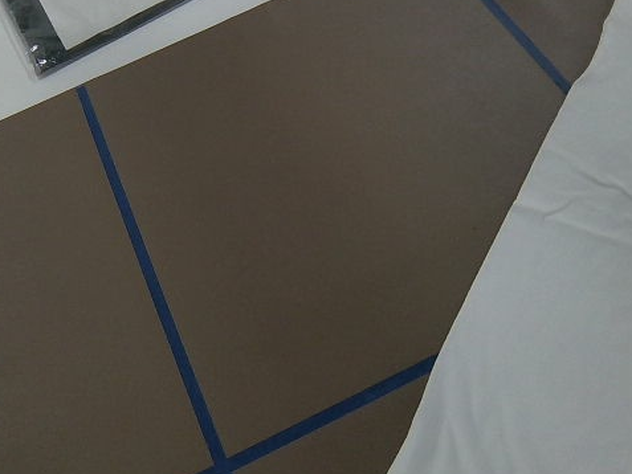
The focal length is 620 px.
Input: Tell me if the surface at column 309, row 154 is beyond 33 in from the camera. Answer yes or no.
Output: no
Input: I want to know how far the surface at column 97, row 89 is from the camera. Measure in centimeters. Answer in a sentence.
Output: Seen from the camera, the surface at column 97, row 89 lies at a depth of 60.9 cm.
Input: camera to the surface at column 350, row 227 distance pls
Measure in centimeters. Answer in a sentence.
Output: The depth of the surface at column 350, row 227 is 52.3 cm.
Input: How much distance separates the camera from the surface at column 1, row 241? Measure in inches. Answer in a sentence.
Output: From the viewpoint of this photo, the surface at column 1, row 241 is 21.5 in away.
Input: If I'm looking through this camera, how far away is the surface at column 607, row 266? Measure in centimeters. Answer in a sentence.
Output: The estimated depth of the surface at column 607, row 266 from the camera is 48.9 cm.
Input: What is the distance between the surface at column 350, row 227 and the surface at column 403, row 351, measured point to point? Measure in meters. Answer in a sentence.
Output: The actual distance between the surface at column 350, row 227 and the surface at column 403, row 351 is close to 0.112 m.
